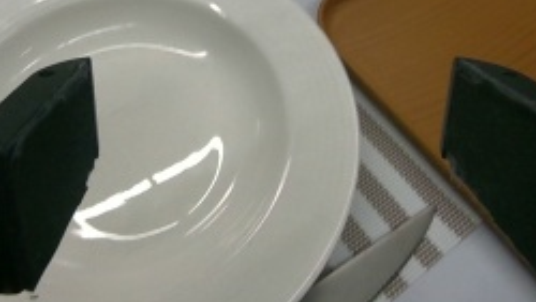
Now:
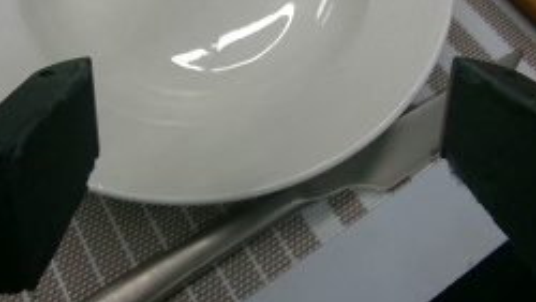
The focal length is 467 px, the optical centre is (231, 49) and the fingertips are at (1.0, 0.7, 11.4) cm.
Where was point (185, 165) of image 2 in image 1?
out of view
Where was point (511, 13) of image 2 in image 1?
[423, 168]
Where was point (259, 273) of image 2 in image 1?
out of view
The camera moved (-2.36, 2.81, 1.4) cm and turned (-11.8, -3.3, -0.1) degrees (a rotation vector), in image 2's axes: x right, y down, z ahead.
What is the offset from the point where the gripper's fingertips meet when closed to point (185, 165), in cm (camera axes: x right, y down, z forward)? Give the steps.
Same point in image 1: out of view, so can't triangulate
Estimated depth ≈ 16.0 cm
Right of the camera = (x - centre x) * depth / focal length = (185 - 231) * 16.0 / 467 = -1.6 cm
Down from the camera = (y - centre y) * depth / focal length = (165 - 49) * 16.0 / 467 = 4.0 cm
From the fingertips = (right, down, depth) - fingertips = (-1.6, 4.0, 16.0) - (1.0, 0.7, 11.4) = (-2.6, 3.3, 4.6) cm
Between the fingers? no
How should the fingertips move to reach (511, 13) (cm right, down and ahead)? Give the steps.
Same point in image 1: (423, 168)
Lens distortion: small
Corrected for the turn = (423, 168) rotated by (11.8, 3.3, 0.1) degrees = (449, 71)
Shift in x = 449 - 511 = -62 px
Pixels from centre = 449 - 231 = 218 px
Depth = (focal length * move right - pixels from centre * move ahead) / shift = (467 * (-2.36) - 218 * 1.4) / (-62) = (-1102.12 - 305.2) / (-62) = -1407.32 / (-62) = 22.7 cm
Right of the camera ≈ 13.8 cm
Down from the camera ≈ -1.8 cm
From the fingertips = (right, down, depth) - fingertips = (13.8, -1.8, 22.7) - (1.0, 0.7, 11.4) = (12.8, -2.5, 11.3) cm
Between the fingers? no
